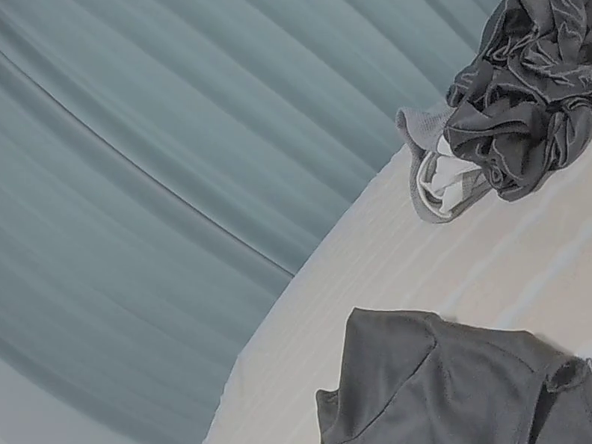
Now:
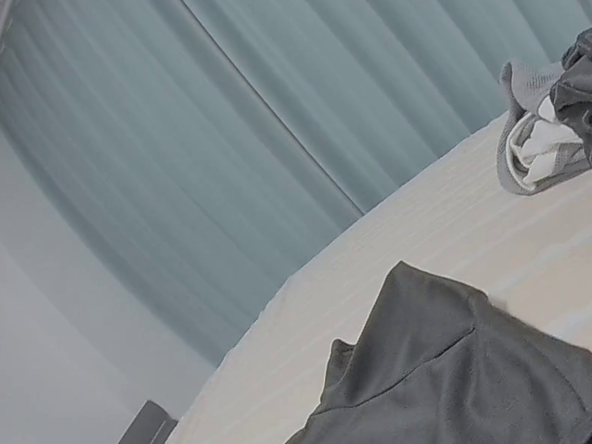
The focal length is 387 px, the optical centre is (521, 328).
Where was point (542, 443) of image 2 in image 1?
[511, 405]
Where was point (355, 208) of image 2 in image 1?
[285, 272]
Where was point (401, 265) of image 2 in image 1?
[356, 312]
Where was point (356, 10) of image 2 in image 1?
[238, 80]
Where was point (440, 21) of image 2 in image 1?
[322, 72]
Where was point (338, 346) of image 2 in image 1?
[321, 396]
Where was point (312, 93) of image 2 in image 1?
[215, 171]
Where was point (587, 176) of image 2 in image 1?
[491, 194]
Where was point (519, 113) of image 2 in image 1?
[421, 153]
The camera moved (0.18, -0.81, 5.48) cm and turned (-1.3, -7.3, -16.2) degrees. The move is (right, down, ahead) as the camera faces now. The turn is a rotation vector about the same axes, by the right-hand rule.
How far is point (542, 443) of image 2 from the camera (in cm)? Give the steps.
Match in image 1: (511, 405)
Lens distortion: small
Corrected for the turn = (511, 405) rotated by (1.3, 7.3, 16.2) degrees = (540, 397)
Parallax in y = 397 - 443 = -46 px
Pixels from centre = 397 - 328 = 69 px
Depth = (focal length * move down - pixels from centre * move ahead) / parallax = (387 * (-0.81) - 69 * 5.48) / (-46) = (-313.47 - 378.12) / (-46) = -691.59 / (-46) = 15.0 cm
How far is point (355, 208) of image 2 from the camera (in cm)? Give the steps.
Match in image 1: (285, 272)
Lens distortion: too large to triangulate
Estimated depth: about 155.8 cm
